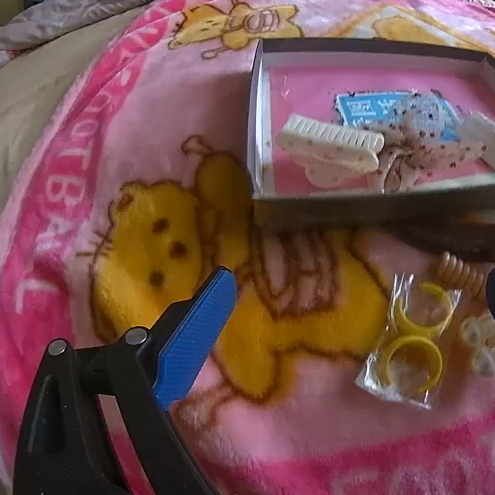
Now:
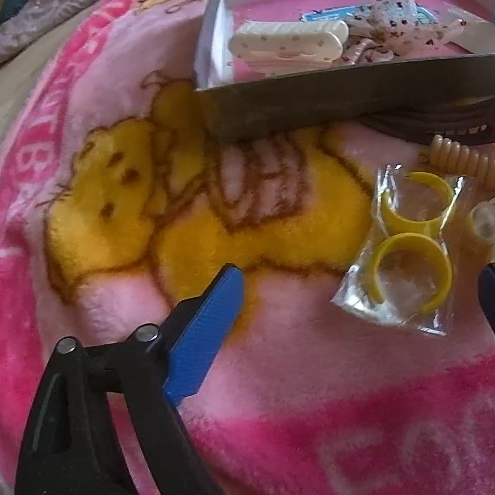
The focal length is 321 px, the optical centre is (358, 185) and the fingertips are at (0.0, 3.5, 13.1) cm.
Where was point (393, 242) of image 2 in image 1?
[403, 342]
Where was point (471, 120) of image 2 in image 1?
[475, 240]
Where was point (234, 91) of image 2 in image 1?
[285, 203]
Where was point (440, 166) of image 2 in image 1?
[444, 279]
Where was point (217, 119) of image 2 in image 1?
[265, 220]
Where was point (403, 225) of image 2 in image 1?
[411, 328]
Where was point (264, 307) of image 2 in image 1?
[300, 380]
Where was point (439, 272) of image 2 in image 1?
[433, 367]
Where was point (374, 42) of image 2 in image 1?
[403, 151]
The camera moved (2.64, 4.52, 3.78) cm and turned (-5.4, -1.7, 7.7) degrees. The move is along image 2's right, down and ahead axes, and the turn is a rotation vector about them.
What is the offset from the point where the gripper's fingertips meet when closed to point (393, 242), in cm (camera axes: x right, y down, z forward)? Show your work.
Match in image 1: (403, 342)
Lens distortion: too large to triangulate
Depth by eye ≈ 13.6 cm
Right of the camera = (x - centre x) · depth / focal length = (393 - 358) · 13.6 / 321 = 1.5 cm
Down from the camera = (y - centre y) · depth / focal length = (242 - 185) · 13.6 / 321 = 2.4 cm
Offset = (right, down, depth) - fingertips = (1.5, 2.4, 13.6) - (0.0, 3.5, 13.1) = (1.5, -1.1, 0.5) cm
Between the fingers? maybe
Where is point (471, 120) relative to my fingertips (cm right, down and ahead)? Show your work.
Match in image 1: (475, 240)
Lens distortion: too large to triangulate
Depth by eye ≈ 17.8 cm
Right of the camera ≈ 6.7 cm
Down from the camera ≈ -3.8 cm
Offset = (right, down, depth) - fingertips = (6.7, -3.8, 17.8) - (0.0, 3.5, 13.1) = (6.7, -7.3, 4.7) cm
Between the fingers? no
